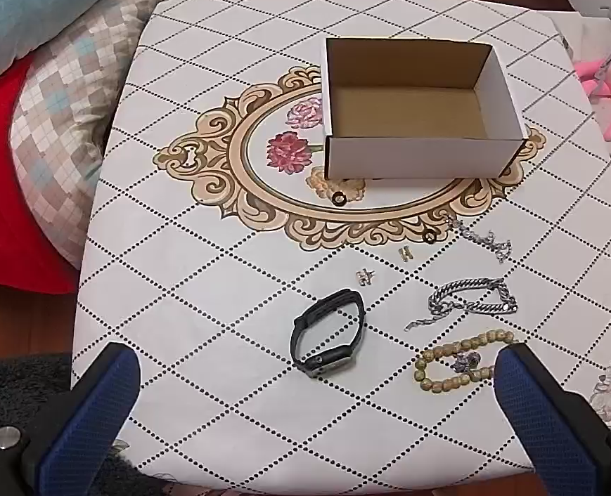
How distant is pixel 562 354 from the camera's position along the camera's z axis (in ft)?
1.094

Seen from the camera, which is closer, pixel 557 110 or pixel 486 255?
pixel 486 255

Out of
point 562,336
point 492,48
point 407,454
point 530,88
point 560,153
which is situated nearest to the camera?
point 407,454

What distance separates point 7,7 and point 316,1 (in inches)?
15.00

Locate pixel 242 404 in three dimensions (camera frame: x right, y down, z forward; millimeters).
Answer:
(-51, 126, 330)

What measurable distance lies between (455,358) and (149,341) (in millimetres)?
258

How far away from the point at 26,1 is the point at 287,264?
1.370 ft

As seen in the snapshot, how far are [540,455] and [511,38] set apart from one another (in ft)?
1.760

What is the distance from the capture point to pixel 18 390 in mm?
276

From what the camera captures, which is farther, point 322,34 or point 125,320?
point 322,34

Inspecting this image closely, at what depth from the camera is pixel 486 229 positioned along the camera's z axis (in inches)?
14.80

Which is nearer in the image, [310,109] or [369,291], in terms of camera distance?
[369,291]

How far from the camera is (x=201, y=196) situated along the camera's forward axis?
0.393m

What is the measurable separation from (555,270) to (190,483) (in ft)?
1.231

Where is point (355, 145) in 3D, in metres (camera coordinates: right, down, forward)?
(0.040, -0.083, 0.341)

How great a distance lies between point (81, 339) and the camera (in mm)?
347

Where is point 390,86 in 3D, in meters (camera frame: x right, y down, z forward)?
(0.090, -0.171, 0.428)

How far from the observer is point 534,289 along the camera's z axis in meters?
0.355

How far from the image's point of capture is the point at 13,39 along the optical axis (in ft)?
1.179

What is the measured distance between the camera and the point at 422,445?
315mm

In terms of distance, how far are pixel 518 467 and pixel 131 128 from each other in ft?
1.641

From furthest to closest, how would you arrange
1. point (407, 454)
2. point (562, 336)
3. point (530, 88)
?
point (530, 88)
point (562, 336)
point (407, 454)

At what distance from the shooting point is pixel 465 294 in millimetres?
357
